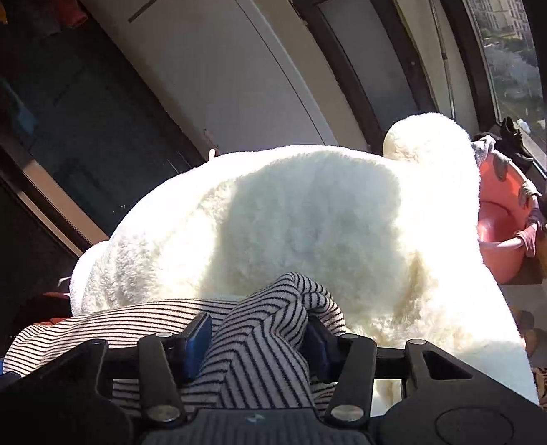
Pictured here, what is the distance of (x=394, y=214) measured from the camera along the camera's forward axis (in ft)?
0.612

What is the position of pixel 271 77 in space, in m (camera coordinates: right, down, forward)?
(-0.001, -0.696, 1.387)

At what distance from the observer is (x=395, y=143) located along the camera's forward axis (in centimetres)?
25.8

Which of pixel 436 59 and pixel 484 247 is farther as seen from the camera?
pixel 436 59

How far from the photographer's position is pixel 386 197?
0.196 m

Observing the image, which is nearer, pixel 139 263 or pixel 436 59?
pixel 139 263

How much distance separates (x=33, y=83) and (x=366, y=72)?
1856mm

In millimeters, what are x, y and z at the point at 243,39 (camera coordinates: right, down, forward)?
(-126, -855, 1267)

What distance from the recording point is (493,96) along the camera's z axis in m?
1.159

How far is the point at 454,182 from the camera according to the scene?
0.204 metres

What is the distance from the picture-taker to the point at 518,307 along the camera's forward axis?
33.78 inches

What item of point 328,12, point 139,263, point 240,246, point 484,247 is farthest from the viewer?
point 328,12

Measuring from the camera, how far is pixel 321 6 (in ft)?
3.775

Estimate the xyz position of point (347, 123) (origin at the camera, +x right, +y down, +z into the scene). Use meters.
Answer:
(0.387, -0.513, 1.532)

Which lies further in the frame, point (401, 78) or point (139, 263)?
point (401, 78)

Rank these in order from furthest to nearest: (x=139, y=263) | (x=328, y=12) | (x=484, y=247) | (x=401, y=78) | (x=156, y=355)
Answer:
(x=401, y=78)
(x=328, y=12)
(x=484, y=247)
(x=139, y=263)
(x=156, y=355)

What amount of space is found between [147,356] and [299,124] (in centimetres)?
156.8

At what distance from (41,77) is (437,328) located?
2.052 m

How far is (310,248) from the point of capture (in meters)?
0.197

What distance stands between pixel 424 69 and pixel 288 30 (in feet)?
2.179

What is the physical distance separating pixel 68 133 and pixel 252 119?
1122 millimetres

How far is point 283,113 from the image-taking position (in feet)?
4.930

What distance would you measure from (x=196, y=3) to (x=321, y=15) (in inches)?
22.54
